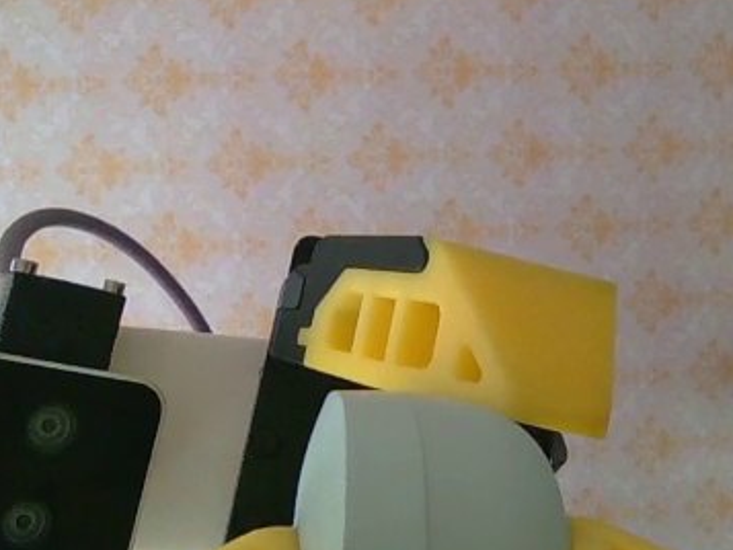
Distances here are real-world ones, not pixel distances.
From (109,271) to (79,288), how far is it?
57.8 centimetres

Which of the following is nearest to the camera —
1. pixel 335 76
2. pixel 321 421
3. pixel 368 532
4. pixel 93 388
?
pixel 368 532

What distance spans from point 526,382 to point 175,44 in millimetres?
647

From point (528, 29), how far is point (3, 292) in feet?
1.98

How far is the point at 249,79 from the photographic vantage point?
69.6cm

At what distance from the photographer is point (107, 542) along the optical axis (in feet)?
0.53

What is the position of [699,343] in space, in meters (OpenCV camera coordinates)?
(0.318, 0.066, 0.739)

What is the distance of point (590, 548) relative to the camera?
0.08 meters

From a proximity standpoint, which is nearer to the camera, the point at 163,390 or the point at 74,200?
the point at 163,390

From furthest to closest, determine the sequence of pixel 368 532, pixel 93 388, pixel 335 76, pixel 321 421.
pixel 335 76, pixel 93 388, pixel 321 421, pixel 368 532

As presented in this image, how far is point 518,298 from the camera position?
0.384 ft

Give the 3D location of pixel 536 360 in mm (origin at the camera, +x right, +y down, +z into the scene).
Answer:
(24, 12, 109)

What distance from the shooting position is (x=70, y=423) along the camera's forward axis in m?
0.16

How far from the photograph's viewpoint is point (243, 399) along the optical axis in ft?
0.61

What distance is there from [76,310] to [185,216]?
55.8 cm

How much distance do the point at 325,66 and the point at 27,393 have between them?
577 millimetres

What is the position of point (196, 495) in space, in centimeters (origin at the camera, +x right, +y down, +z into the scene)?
(-3.6, 4.8, 17.8)

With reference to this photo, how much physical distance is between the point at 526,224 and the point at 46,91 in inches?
16.81

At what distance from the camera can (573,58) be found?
2.274 ft

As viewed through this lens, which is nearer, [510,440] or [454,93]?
[510,440]

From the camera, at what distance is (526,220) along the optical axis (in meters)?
0.72

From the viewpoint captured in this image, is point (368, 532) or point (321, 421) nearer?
point (368, 532)

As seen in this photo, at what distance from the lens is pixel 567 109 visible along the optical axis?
701 mm
